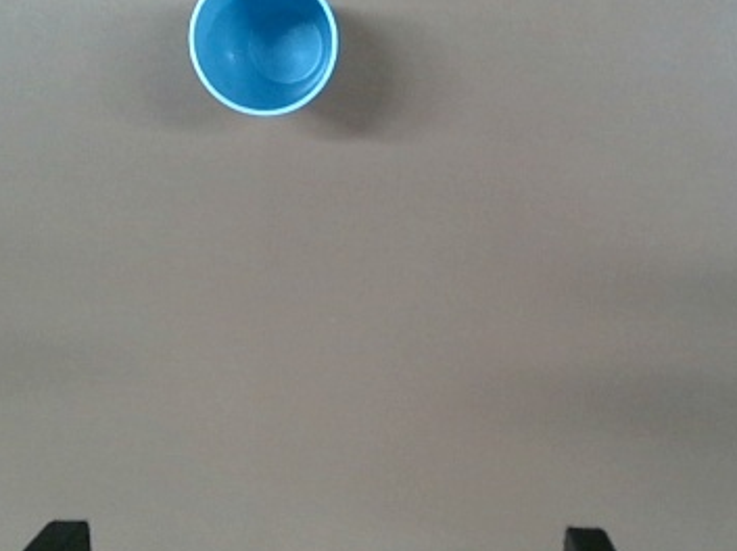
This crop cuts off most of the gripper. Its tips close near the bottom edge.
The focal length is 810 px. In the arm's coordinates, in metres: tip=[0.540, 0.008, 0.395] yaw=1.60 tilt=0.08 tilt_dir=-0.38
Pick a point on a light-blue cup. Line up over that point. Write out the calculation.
Light-blue cup: pixel (264, 36)
Going straight down, the gripper lands at: (385, 224)
Error right in the image: about -0.078 m
Error up in the image: about 0.127 m
Image right, in the arm's axes = (cos(yaw), sin(yaw)) = (cos(1.60), sin(1.60)) = (-0.029, 1.000)
Image up, in the arm's axes = (-sin(yaw), cos(yaw)) = (-1.000, -0.029)
Move = error right * image right + error up * image up = -0.078 * (-0.029, 1.000) + 0.127 * (-1.000, -0.029) = (-0.125, -0.082) m
Target = tip + move = (0.540, 0.008) + (-0.125, -0.082) = (0.415, -0.074) m
Distance to move = sqrt((-0.125)^2 + (-0.082)^2) = 0.149 m
Lined up to begin with (within 0.02 m)? 0.149 >= 0.02, so no
